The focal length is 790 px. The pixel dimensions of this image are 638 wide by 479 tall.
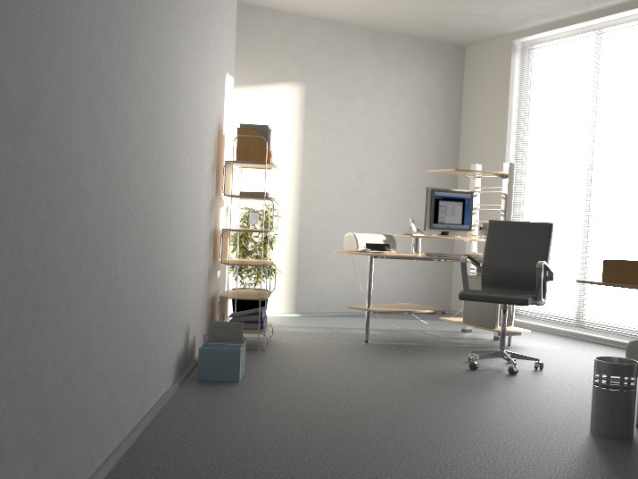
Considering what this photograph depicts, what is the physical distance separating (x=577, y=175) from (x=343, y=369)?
11.7 ft

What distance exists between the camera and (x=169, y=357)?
4.32m

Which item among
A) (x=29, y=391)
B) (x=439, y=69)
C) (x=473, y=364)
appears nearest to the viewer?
(x=29, y=391)

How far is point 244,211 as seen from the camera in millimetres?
7748

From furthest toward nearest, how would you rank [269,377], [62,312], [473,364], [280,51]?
[280,51] → [473,364] → [269,377] → [62,312]

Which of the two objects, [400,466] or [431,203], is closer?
[400,466]

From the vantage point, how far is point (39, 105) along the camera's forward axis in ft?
7.28

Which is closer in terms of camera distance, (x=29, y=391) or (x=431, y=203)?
(x=29, y=391)

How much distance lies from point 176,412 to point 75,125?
1855mm

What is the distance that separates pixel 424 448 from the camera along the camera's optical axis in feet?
11.3

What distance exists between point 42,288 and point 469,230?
5119 millimetres

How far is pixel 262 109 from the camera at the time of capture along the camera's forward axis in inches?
306

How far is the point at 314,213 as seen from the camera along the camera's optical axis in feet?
26.5

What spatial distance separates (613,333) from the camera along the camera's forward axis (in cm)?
685

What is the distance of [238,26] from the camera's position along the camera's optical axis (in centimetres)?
764

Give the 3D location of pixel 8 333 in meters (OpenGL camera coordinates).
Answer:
(-0.78, -0.24, -2.06)

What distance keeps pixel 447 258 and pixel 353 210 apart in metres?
2.24

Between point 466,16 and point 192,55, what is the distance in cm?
378

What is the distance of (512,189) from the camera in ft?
22.5

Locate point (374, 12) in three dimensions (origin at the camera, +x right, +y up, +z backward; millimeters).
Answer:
(537, 2177, -7675)

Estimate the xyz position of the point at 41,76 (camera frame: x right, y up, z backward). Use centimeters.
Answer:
(-75, 44, -223)

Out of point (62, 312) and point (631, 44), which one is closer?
point (62, 312)

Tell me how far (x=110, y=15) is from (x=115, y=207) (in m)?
0.70
